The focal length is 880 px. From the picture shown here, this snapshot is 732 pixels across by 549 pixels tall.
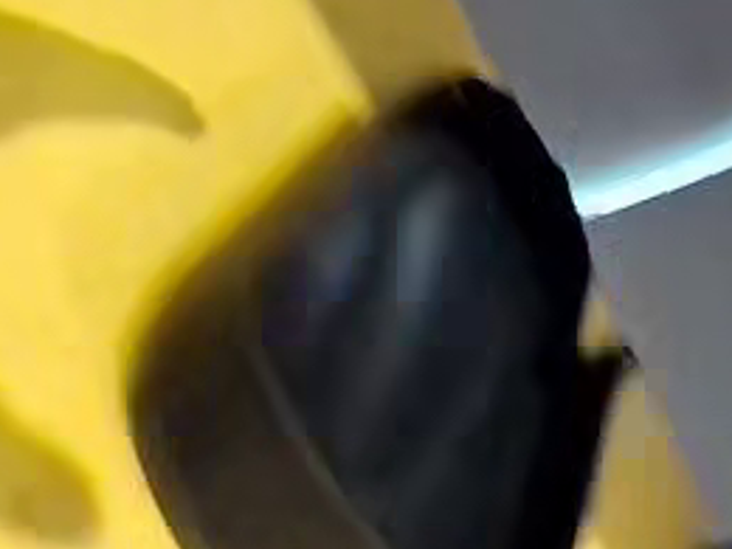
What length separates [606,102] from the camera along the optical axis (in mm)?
747

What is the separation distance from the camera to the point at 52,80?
212mm

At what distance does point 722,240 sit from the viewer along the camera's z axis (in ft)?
2.51

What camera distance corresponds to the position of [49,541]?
0.618ft

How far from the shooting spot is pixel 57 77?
0.21 meters

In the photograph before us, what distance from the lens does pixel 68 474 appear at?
196 millimetres

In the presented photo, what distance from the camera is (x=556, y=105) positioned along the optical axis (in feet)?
2.51

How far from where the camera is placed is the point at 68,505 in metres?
0.19
